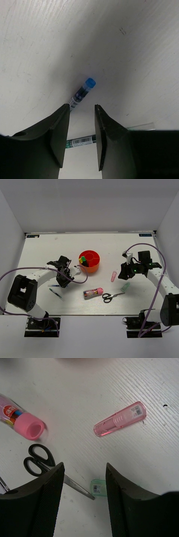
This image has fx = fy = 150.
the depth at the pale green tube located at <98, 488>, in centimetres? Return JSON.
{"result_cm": 24.2}

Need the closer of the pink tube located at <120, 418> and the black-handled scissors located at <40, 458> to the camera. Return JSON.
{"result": "pink tube"}

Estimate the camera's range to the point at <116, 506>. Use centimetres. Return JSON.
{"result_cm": 8.5}

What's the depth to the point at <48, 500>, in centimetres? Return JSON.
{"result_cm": 9.4}

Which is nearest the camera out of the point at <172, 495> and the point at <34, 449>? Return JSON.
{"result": "point at <172, 495>"}

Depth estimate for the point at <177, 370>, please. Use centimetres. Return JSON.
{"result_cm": 20.4}

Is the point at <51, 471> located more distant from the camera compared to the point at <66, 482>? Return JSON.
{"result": false}

